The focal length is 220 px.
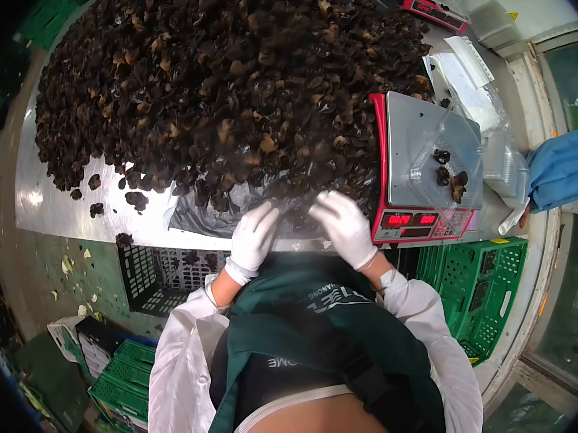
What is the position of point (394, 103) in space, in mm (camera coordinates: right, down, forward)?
(193, -213, 342)

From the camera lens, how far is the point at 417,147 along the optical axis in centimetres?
35.5

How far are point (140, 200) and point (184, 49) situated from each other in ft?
1.067

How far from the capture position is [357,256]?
373 mm

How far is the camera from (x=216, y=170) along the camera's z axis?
1.359 feet

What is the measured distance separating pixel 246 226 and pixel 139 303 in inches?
30.08

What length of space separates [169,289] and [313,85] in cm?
104.6

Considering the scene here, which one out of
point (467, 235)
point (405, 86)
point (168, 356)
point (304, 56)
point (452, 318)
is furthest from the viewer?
point (452, 318)

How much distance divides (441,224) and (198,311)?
54.4cm

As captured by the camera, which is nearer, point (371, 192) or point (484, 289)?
point (371, 192)

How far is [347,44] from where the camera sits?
1.006ft

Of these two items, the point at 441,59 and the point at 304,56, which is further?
the point at 441,59

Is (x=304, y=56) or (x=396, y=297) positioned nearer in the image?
(x=304, y=56)

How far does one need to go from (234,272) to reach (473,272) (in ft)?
2.164

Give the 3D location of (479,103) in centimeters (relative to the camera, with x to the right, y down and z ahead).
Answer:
(62.6, -37.9, 45.5)

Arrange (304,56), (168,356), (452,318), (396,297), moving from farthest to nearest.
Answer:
(452,318), (396,297), (304,56), (168,356)

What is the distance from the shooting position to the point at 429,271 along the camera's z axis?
0.700 m

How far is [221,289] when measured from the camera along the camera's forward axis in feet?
1.271

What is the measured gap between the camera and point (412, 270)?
837 mm

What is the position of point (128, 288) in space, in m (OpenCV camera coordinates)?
(-0.666, 0.295, 0.700)

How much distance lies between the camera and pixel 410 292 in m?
0.336

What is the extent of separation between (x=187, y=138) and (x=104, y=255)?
4.763 feet

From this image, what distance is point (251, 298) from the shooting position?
0.361 m
